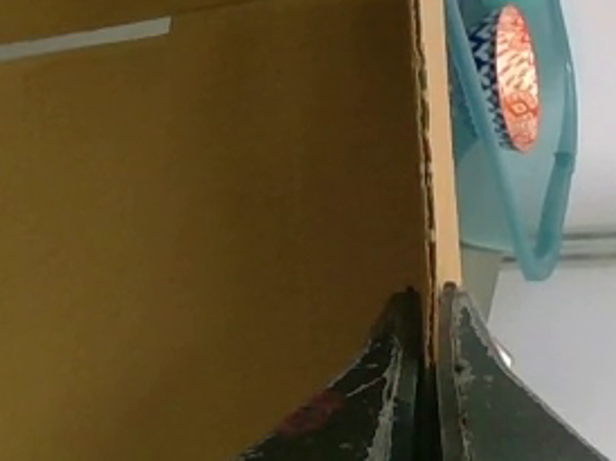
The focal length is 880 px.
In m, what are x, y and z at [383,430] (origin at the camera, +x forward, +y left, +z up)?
(0.088, -0.008, -0.020)

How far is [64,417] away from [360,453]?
129 mm

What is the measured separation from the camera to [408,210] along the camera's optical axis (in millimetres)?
181

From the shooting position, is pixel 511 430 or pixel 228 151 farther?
pixel 228 151

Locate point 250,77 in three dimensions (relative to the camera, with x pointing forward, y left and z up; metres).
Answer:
(0.196, 0.012, 0.034)

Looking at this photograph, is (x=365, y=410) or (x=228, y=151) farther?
(x=228, y=151)

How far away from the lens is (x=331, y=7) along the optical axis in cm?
19.1

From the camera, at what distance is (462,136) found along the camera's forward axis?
1.742 feet

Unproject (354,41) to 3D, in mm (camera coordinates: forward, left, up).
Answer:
(189, -10, 41)

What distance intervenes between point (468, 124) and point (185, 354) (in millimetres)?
360

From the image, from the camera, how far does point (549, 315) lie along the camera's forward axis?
32.17 inches

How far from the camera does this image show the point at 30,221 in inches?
8.16

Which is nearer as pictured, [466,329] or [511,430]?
[511,430]

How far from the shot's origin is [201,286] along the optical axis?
19.3cm

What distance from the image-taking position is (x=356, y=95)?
18.8cm

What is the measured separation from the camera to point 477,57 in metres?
0.633

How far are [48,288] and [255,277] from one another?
0.155 ft

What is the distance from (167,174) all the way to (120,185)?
0.011 m

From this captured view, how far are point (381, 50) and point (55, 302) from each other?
0.089m

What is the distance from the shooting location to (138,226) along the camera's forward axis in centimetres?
20.0

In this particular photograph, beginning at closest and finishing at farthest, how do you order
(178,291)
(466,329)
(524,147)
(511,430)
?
(511,430) < (466,329) < (178,291) < (524,147)

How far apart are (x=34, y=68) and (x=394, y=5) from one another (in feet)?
0.277

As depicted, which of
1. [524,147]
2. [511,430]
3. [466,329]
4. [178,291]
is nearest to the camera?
[511,430]
